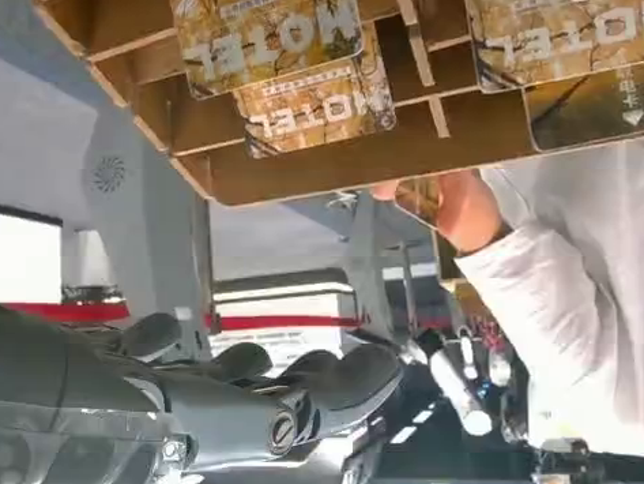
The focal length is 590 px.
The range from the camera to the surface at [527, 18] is 6.1in.
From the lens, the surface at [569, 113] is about 6.7in away.
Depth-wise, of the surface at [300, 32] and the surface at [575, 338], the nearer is the surface at [300, 32].
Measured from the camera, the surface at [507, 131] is 7.8in away.
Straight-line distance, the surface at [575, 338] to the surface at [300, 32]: 28.1in.
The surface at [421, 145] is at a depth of 8.2in.
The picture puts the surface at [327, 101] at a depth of 7.4in.
